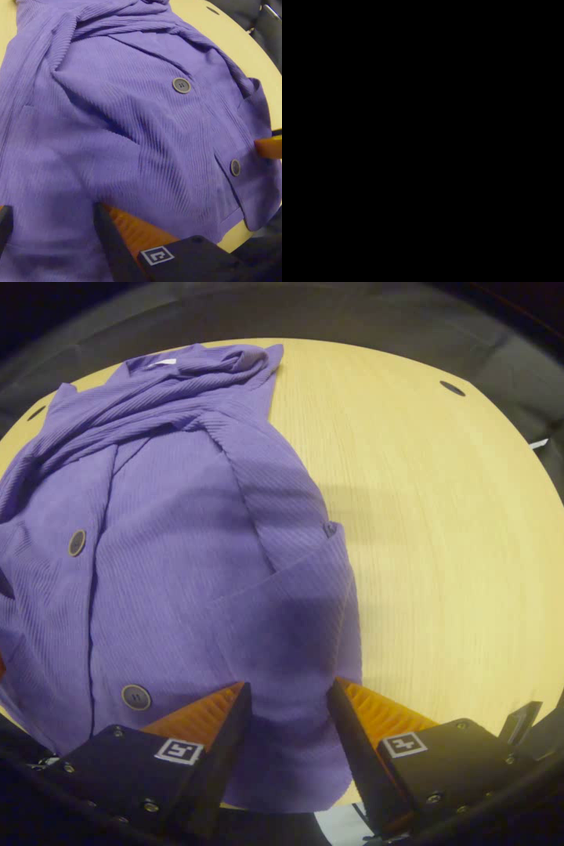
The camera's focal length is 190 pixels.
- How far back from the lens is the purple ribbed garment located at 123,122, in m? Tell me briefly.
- The camera is 0.165 m from the purple ribbed garment located at 123,122.
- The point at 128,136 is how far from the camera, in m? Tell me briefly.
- Looks like 0.168 m.
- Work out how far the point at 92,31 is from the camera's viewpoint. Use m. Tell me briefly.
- Depth: 0.199 m.
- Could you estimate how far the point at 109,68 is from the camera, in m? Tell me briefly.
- Roughly 0.192 m.
